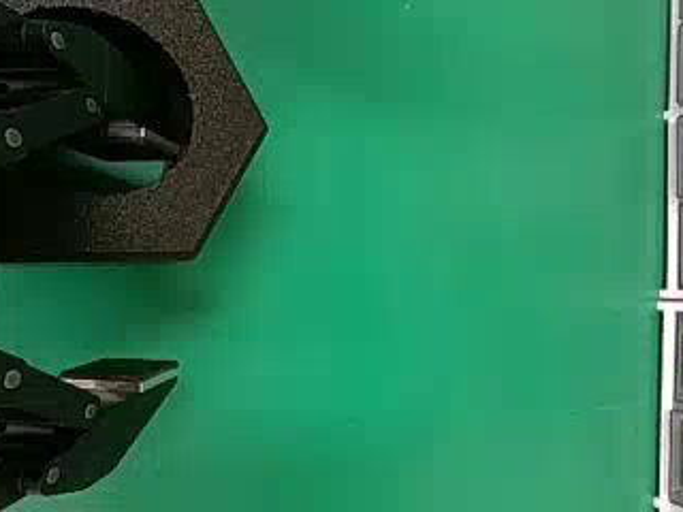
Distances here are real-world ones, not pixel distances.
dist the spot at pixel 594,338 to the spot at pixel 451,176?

17.2cm.

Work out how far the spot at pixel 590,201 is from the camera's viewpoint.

33.7cm.

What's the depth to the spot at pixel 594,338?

33.1cm.

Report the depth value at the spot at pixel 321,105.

25.8cm.

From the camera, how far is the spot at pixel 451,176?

28.3cm.

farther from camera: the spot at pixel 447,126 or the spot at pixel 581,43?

The spot at pixel 581,43.

